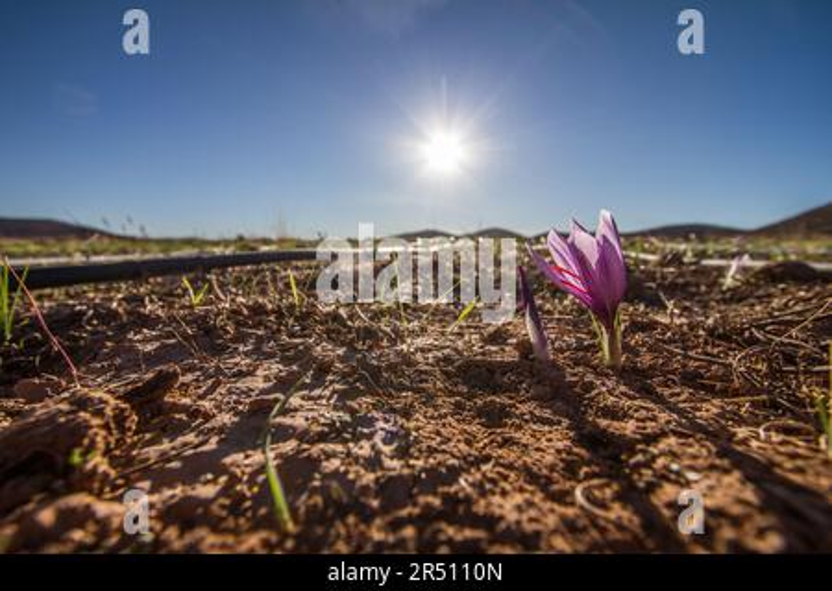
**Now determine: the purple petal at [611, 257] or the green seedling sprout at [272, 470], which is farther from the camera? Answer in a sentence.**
The purple petal is more distant.

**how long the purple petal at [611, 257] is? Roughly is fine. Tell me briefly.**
Estimated 47 mm.

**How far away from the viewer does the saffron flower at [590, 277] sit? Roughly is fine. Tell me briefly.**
Approximately 264 mm.

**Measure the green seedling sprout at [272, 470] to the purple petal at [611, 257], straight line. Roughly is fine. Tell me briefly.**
About 177 mm, straight-line.

